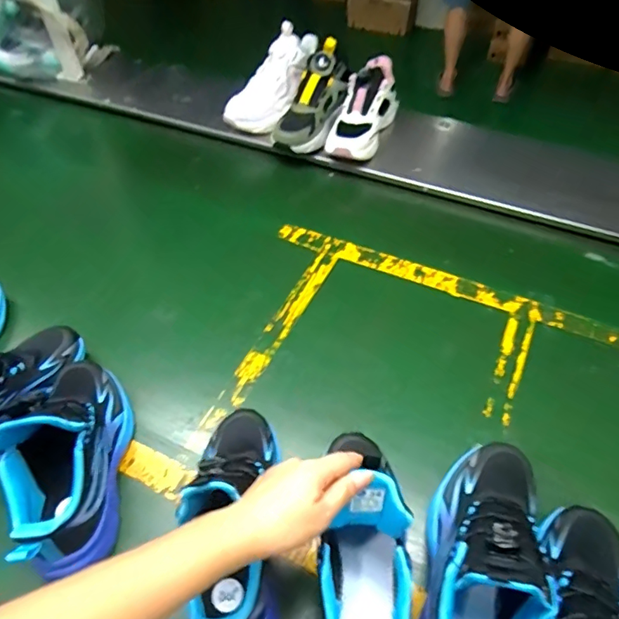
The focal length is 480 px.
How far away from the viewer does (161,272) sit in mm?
833

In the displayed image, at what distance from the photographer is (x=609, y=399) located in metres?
0.603

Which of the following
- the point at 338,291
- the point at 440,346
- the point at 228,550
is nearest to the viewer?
the point at 228,550

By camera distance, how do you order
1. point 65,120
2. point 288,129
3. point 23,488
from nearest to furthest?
1. point 23,488
2. point 288,129
3. point 65,120

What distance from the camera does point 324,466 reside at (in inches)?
14.89

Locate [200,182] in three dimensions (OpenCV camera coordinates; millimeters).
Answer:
(-212, -246, 933)

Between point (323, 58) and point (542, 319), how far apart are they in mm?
635

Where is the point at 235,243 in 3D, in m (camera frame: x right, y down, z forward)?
(-0.138, -0.124, 0.902)

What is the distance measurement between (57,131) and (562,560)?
1.216m

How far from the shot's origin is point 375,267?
2.508ft

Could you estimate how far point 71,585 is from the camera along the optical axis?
275 millimetres

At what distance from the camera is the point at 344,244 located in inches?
31.41

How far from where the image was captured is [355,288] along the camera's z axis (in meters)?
0.737

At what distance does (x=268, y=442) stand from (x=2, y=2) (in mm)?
1190

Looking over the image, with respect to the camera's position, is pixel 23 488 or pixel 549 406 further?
pixel 549 406

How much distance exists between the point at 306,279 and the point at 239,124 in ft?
1.372

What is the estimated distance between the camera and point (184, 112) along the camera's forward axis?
1.126 meters

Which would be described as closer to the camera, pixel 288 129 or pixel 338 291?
pixel 338 291

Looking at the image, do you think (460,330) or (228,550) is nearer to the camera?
(228,550)

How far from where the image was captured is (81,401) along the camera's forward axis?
53.7 cm

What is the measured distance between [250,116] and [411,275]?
0.491 meters

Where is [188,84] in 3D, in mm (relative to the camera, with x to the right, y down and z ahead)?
(-288, -537, 1150)

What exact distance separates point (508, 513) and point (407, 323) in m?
0.306
